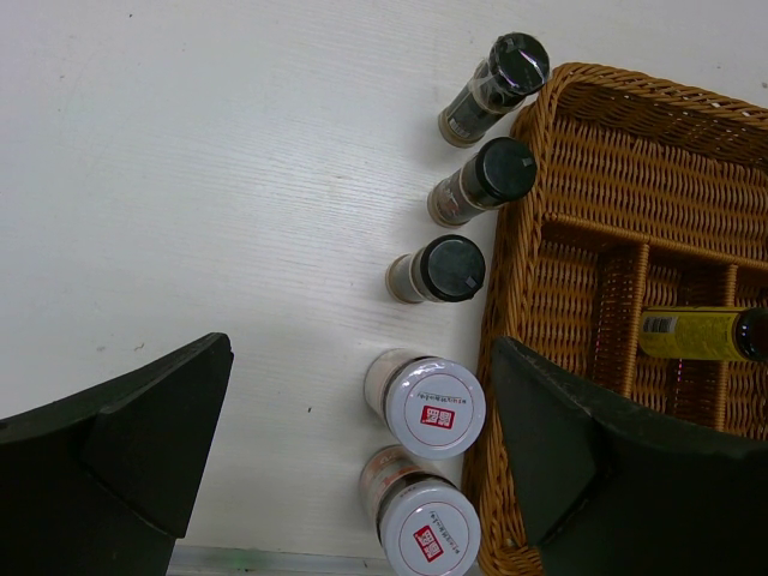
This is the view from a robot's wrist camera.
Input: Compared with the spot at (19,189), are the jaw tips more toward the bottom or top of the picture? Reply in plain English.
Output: The jaw tips are closer to the bottom edge than the spot at (19,189).
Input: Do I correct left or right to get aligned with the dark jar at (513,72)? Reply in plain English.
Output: Right, no doubt.
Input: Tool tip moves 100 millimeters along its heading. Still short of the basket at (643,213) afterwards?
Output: yes
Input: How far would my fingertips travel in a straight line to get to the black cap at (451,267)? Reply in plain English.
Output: Looks like 142 millimeters.
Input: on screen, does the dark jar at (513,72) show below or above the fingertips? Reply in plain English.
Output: The dark jar at (513,72) appears above the fingertips in the shot.
